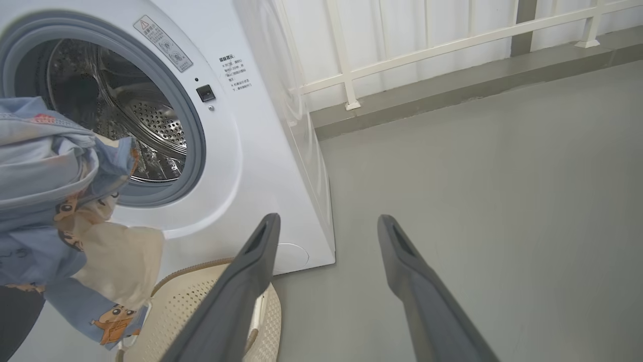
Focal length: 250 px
Of the pair the surface at (x=205, y=54) and the surface at (x=347, y=174), the one farther out is the surface at (x=347, y=174).
Looking at the surface at (x=560, y=168) and the surface at (x=399, y=57), what sits nearer the lens is the surface at (x=560, y=168).
In camera coordinates, the surface at (x=380, y=70) has a depth of 112.2 cm.
In camera coordinates, the surface at (x=425, y=33) has a depth of 104.0 cm.
The Euclidean distance from the surface at (x=347, y=174) to the surface at (x=399, y=57) measures 61.3 cm.
Straight-line distance, the surface at (x=205, y=54) to the surface at (x=317, y=307): 50.5 cm.
